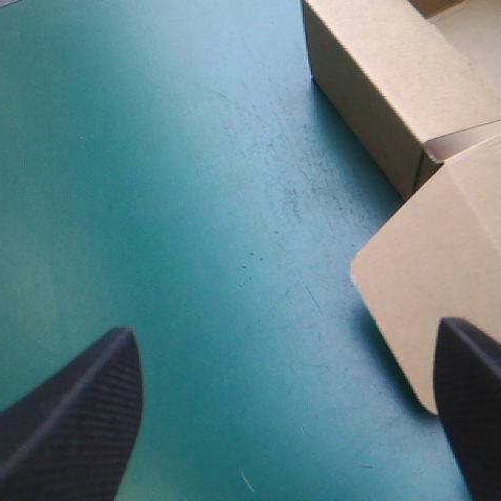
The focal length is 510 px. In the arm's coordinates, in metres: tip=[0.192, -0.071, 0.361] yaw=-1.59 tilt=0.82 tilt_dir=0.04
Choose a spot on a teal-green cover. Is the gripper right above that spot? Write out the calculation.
Teal-green cover: pixel (162, 209)
Going straight down, the gripper lands at: (313, 439)
Error right in the image ≈ -0.131 m
Error up in the image ≈ 0.202 m
Image right, in the arm's axes = (cos(yaw), sin(yaw)) = (cos(-1.59), sin(-1.59)) = (-0.019, -1.000)
Image up, in the arm's axes = (-sin(yaw), cos(yaw)) = (1.000, -0.019)
Move = error right × image right + error up × image up = -0.131 × (-0.019, -1.000) + 0.202 × (1.000, -0.019) = (0.204, 0.127) m
Target = tip + move = (0.192, -0.071) + (0.204, 0.127) = (0.396, 0.056) m
Length of the move = √(0.204² + 0.127²) = 0.240 m
Lined up (within 0.02 m)? 0.240 ≥ 0.02, so no
